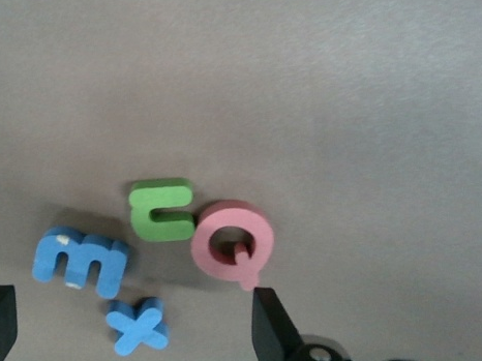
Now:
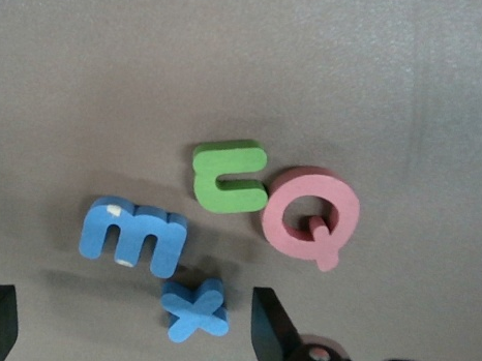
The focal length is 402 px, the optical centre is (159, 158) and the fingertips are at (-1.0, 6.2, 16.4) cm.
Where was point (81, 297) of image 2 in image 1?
[37, 316]
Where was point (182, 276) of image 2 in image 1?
[125, 296]
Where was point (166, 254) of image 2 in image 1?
[109, 278]
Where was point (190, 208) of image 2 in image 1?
[130, 236]
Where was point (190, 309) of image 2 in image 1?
[133, 326]
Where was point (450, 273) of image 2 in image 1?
[357, 289]
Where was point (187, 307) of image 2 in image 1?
[130, 324]
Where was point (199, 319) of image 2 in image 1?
[141, 334]
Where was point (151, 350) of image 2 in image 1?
out of view
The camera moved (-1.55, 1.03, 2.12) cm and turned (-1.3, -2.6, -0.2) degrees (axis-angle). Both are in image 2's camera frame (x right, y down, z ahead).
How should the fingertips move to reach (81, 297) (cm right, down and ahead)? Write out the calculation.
Match in image 1: (37, 316)
Lens distortion: small
Corrected for the turn = (37, 316) rotated by (1.3, 2.6, 0.2) degrees = (57, 303)
Shift in x = 57 - 81 = -24 px
Pixels from centre = 57 - 159 = -102 px
Depth = (focal length * move right - pixels from centre * move ahead) / shift = (402 * (-1.55) - (-102) * 2.12) / (-24) = (-623.1 - (-216.24)) / (-24) = -406.86 / (-24) = 17.0 cm
Right of the camera = (x - centre x) * depth / focal length = (81 - 159) * 17.0 / 402 = -3.3 cm
Down from the camera = (y - centre y) * depth / focal length = (297 - 158) * 17.0 / 402 = 5.9 cm
From the fingertips = (right, down, depth) - fingertips = (-3.3, 5.9, 17.0) - (-1.0, 6.2, 16.4) = (-2.3, -0.3, 0.6) cm
Between the fingers? maybe
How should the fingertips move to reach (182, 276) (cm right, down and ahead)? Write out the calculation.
Match in image 1: (125, 296)
Lens distortion: small
Corrected for the turn = (125, 296) rotated by (1.3, 2.6, 0.2) degrees = (143, 285)
Shift in x = 143 - 182 = -39 px
Pixels from centre = 143 - 159 = -16 px
Depth = (focal length * move right - pixels from centre * move ahead) / shift = (402 * (-1.55) - (-16) * 2.12) / (-39) = (-623.1 - (-33.92)) / (-39) = -589.18 / (-39) = 15.1 cm
Right of the camera = (x - centre x) * depth / focal length = (182 - 159) * 15.1 / 402 = 0.9 cm
Down from the camera = (y - centre y) * depth / focal length = (276 - 158) * 15.1 / 402 = 4.4 cm
From the fingertips = (right, down, depth) - fingertips = (0.9, 4.4, 15.1) - (-1.0, 6.2, 16.4) = (1.9, -1.8, -1.3) cm
Between the fingers? no
